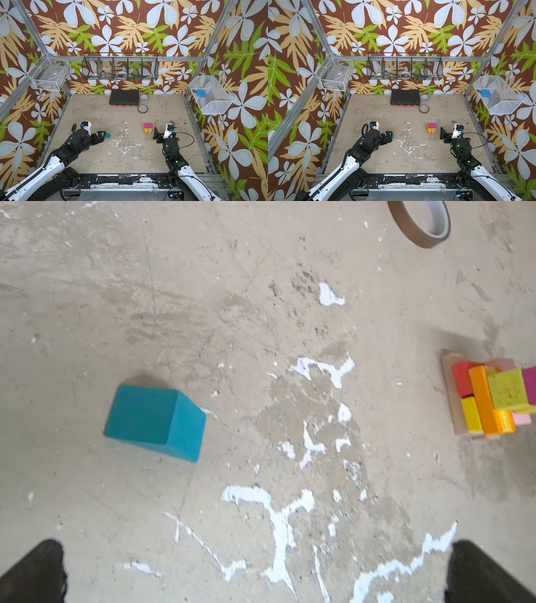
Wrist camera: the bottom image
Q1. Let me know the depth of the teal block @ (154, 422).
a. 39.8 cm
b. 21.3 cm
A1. b. 21.3 cm

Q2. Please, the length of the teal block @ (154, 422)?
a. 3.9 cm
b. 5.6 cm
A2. b. 5.6 cm

